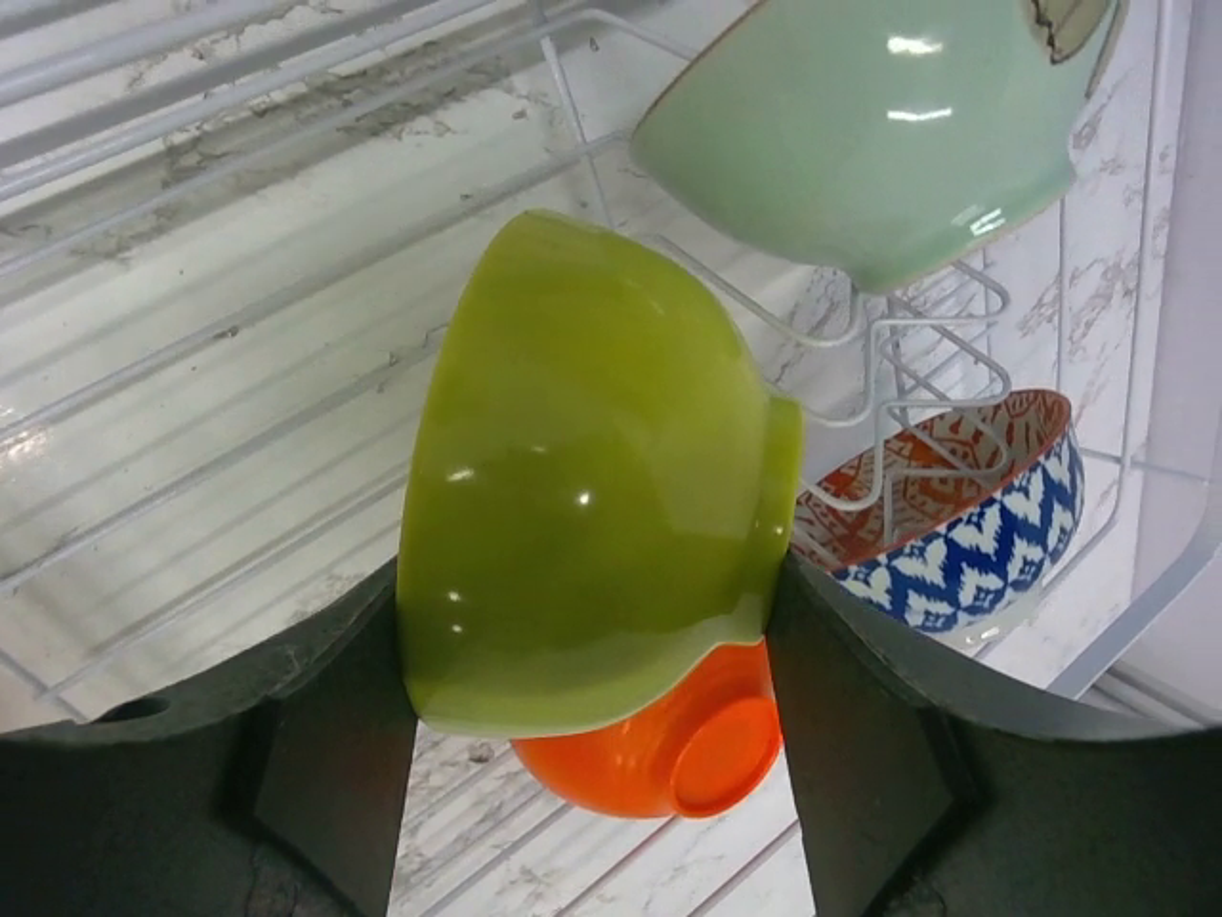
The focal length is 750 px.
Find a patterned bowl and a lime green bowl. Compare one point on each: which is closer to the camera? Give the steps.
Patterned bowl: at (974, 539), depth ≈ 20.6 cm
Lime green bowl: at (604, 478), depth ≈ 10.9 cm
Compare the depths: 10.9 < 20.6
Closer to the camera: lime green bowl
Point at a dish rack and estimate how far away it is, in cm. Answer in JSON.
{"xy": [256, 195], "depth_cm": 19.0}
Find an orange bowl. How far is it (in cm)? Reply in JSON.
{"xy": [701, 746], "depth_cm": 23.5}
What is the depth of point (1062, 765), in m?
0.05
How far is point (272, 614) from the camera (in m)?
0.23
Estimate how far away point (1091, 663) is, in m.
0.30
